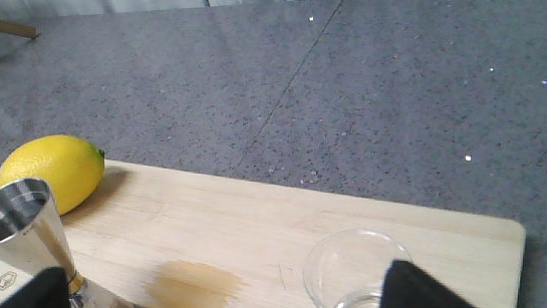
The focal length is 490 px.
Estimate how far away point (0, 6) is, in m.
0.923
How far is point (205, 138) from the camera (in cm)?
47.3
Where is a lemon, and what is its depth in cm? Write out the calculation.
Pixel: (67, 161)
Edges: (14, 151), (95, 187)
Apparent span = √((95 - 14)² + (187 - 151)²) = 89 px
Physical span ≈ 6.9 cm
Distance = focal length · physical span / apparent span = 490 · 6.9 / 89 = 38.0 cm
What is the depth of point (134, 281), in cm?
34.5
